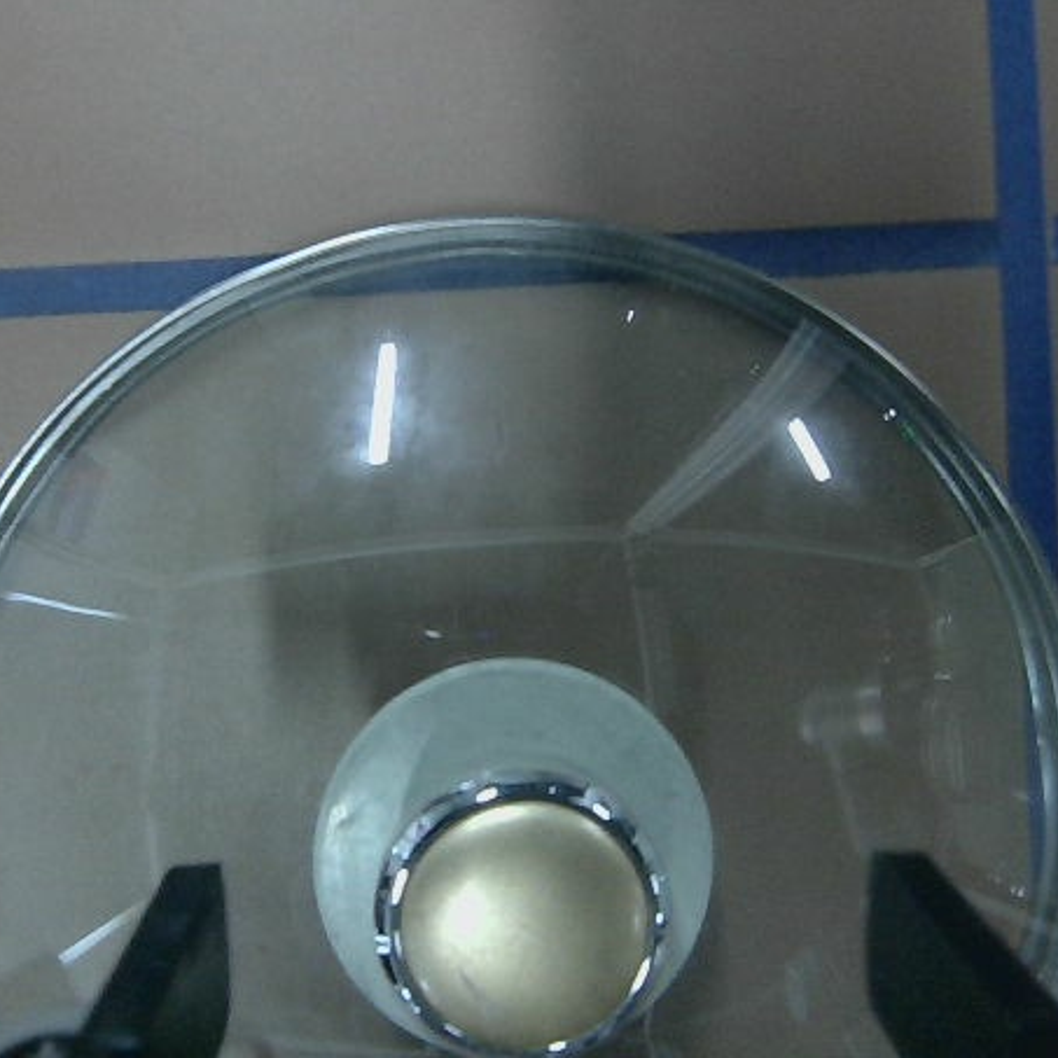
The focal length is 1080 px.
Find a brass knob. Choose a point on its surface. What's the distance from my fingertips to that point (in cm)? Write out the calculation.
Where the fingertips would meet: at (538, 889), depth ≈ 16.0 cm
Brass knob: at (519, 928), depth ≈ 16.0 cm
Forward = object depth - fingertip depth = 16.0 - 16.0 = 0.0 cm
Right of the fingertips ≈ -0.3 cm
Down from the fingertips ≈ 0.6 cm
Distance = √(forward² + right² + down²) = √(0.0² + (-0.3)² + 0.6²) = 0.7 cm
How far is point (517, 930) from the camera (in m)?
0.160
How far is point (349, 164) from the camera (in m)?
0.220
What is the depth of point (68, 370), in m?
0.220
